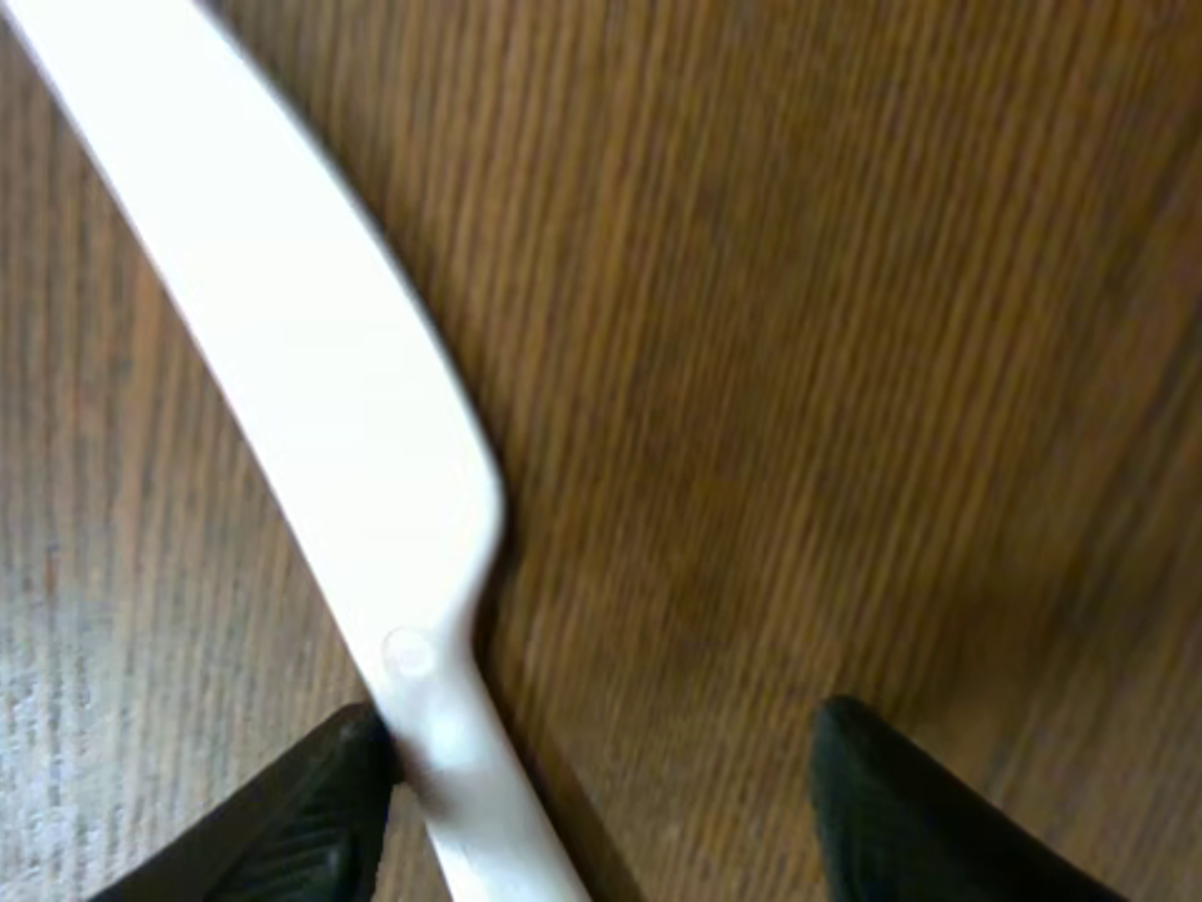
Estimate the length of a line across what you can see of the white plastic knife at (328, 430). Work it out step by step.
Real span ≈ 2.2 cm
Endpoints: (261, 465), (451, 369)
Apparent span = √((451 - 261)² + (465 - 369)²) = 213 px
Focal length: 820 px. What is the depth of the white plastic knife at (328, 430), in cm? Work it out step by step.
Distance = focal length × real span / apparent span = 820 × 2.2 / 213 = 8.5 cm
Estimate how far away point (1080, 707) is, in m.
0.102
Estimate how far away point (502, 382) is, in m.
0.087
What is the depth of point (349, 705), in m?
0.089
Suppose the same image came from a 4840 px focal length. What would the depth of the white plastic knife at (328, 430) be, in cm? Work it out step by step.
Distance = focal length × real span / apparent span = 4840 × 2.2 / 213 = 50.0 cm
